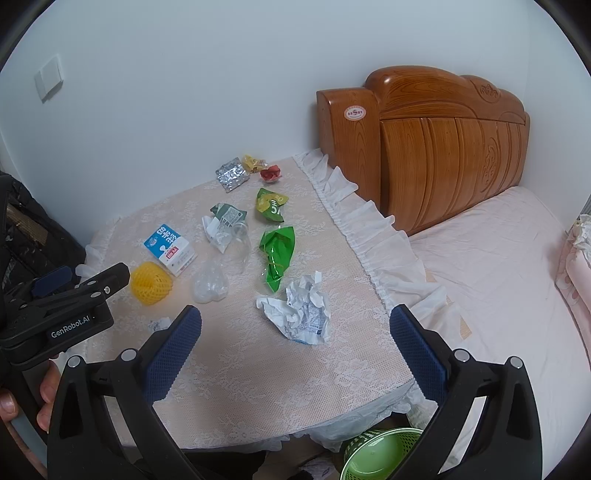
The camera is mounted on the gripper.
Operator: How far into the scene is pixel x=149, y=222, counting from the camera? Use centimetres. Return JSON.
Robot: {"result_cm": 49.6}
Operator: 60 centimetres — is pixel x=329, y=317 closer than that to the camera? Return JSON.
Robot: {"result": true}
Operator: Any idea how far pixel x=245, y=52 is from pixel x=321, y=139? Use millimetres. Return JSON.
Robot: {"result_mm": 297}
